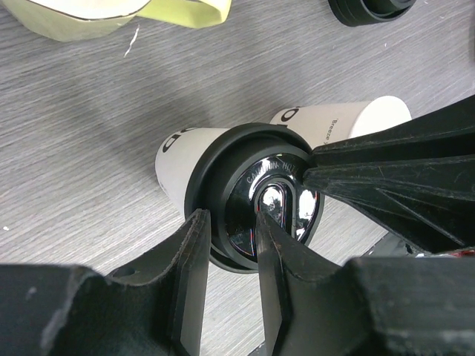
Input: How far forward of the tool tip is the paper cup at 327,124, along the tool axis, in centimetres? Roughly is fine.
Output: 9 cm
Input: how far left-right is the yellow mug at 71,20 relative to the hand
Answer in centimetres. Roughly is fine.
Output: 6 cm left
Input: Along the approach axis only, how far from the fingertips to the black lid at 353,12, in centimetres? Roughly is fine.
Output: 23 cm
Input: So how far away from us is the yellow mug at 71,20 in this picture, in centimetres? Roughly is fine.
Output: 11 cm
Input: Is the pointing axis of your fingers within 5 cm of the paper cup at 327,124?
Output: No
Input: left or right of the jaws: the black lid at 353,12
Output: Right
